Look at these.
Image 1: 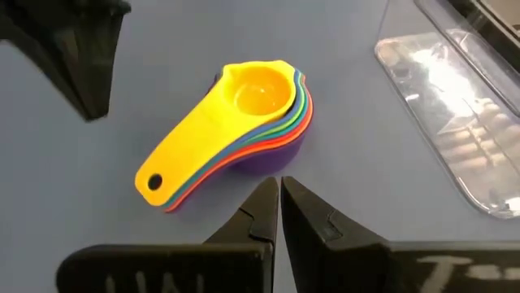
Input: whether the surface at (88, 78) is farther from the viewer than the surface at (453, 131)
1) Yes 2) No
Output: 2
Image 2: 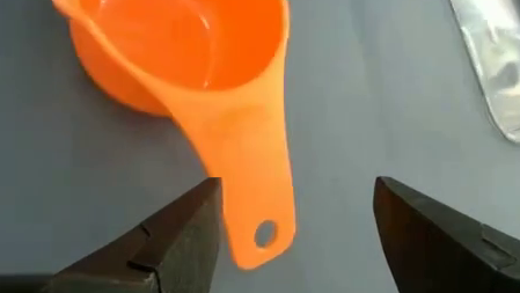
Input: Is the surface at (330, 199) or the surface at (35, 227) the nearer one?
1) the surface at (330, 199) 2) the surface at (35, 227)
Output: 2
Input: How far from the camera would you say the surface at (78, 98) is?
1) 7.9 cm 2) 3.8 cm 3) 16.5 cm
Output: 3
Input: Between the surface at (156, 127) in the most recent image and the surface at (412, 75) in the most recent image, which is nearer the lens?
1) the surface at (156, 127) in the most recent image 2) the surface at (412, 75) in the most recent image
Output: 1
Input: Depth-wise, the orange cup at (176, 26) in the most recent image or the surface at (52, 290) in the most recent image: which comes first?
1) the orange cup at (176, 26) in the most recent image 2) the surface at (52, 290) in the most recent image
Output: 2
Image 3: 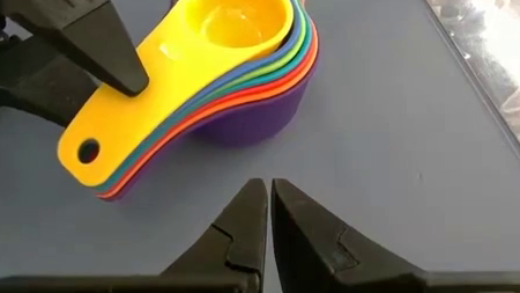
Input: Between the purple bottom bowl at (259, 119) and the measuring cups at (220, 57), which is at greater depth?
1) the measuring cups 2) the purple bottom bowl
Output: 2
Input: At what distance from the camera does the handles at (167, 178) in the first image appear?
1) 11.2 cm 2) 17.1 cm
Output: 2
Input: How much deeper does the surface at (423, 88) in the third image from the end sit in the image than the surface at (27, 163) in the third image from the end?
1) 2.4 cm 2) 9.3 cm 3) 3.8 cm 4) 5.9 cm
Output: 4
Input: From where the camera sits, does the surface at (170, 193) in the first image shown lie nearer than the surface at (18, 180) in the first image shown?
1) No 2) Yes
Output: 2
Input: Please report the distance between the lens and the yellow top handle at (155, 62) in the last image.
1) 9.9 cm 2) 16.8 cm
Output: 2
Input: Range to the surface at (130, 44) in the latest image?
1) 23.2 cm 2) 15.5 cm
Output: 2
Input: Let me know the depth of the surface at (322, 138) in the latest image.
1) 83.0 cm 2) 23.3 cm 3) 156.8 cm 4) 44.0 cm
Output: 2
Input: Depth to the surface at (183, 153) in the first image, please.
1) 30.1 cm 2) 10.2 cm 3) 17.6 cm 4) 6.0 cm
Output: 3
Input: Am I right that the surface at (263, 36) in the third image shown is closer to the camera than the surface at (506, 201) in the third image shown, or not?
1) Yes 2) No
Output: 1
